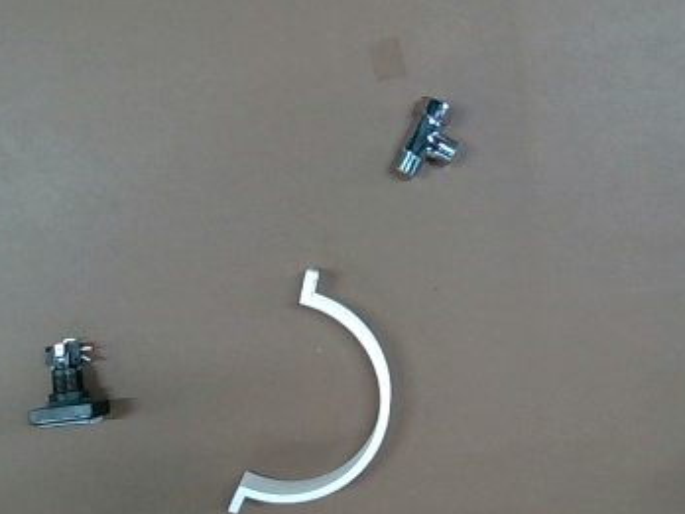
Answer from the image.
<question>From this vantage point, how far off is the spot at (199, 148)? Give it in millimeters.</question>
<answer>I'd say 578 mm.</answer>
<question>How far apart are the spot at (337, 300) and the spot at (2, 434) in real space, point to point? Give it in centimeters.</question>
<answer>approx 28.6 cm</answer>
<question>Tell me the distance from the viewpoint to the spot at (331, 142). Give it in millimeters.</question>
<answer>I'd say 570 mm.</answer>
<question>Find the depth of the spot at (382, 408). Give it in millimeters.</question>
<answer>The spot at (382, 408) sits about 570 mm away.</answer>
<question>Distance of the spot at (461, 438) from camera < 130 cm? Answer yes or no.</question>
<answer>Yes</answer>
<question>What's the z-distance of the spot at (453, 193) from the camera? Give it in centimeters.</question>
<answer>Somewhere near 56.6 cm.</answer>
